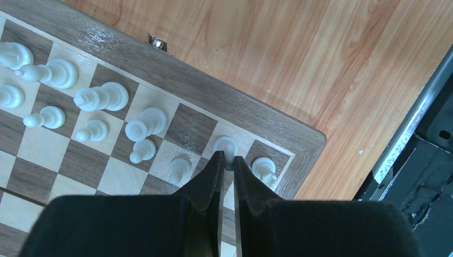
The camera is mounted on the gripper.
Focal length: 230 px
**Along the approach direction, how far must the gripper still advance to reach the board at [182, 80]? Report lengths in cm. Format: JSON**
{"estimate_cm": 5}

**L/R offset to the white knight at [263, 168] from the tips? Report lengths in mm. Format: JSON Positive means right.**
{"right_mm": 25}

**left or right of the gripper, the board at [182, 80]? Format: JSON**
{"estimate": "left"}

